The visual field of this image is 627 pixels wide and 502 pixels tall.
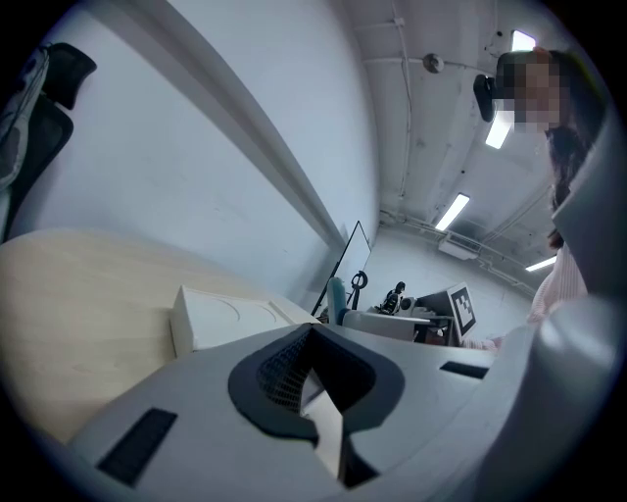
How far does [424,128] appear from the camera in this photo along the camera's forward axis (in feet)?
4.466

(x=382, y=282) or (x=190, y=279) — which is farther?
(x=382, y=282)

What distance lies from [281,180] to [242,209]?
0.328m

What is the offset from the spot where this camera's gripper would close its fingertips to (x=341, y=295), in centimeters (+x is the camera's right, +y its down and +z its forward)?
(2.1, -0.5, 3.3)

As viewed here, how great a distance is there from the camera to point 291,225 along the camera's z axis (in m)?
1.165

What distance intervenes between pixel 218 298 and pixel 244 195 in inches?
25.56

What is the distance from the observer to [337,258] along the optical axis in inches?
91.55

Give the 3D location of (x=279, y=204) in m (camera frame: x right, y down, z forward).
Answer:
(-0.225, -0.298, 0.978)

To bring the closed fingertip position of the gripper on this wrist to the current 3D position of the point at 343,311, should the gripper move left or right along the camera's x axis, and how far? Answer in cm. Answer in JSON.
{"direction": "right", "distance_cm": 2.2}

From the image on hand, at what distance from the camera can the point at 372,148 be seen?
5.585 ft

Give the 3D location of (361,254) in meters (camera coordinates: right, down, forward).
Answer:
(0.725, 0.097, 2.100)

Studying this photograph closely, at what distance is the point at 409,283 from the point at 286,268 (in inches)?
125.42

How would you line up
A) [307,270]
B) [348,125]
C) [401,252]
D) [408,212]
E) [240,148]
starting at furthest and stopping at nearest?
1. [401,252]
2. [408,212]
3. [307,270]
4. [348,125]
5. [240,148]

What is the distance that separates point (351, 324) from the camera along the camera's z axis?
129 mm

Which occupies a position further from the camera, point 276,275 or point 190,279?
point 276,275

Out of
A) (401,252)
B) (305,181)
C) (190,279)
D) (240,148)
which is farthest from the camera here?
(401,252)

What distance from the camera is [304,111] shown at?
0.659 meters

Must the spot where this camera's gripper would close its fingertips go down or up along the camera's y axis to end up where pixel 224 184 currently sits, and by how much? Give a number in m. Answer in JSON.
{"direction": "up", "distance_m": 0.363}

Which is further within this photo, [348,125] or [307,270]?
[307,270]

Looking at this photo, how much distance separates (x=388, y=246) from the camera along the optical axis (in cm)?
355.7

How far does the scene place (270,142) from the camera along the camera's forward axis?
0.687m

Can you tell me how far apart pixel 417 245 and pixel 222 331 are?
4205mm

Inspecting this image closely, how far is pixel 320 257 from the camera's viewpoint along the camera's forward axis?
1.802m

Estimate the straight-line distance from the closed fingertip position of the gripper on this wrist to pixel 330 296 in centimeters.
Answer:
3.8

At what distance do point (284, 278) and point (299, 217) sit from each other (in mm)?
579

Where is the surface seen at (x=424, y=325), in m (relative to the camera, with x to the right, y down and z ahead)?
(0.115, 0.079, 0.120)

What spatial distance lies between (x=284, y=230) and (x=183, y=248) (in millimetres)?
687
